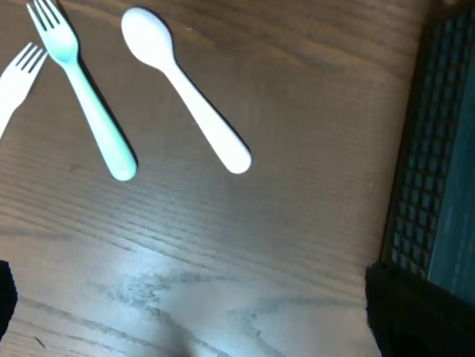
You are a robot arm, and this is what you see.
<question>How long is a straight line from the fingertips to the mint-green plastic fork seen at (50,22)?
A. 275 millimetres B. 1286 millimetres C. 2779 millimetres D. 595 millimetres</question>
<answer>A</answer>
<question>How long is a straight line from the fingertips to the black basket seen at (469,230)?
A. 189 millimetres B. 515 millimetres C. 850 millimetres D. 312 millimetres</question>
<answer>D</answer>
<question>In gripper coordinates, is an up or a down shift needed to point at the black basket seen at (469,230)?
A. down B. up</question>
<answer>A</answer>
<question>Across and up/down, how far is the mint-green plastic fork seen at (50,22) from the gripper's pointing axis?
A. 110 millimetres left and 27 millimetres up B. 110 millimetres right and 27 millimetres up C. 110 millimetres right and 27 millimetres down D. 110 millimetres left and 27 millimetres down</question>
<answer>A</answer>
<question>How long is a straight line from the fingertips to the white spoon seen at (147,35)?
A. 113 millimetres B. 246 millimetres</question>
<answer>B</answer>
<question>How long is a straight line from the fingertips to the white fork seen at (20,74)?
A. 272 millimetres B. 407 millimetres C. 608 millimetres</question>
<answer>A</answer>
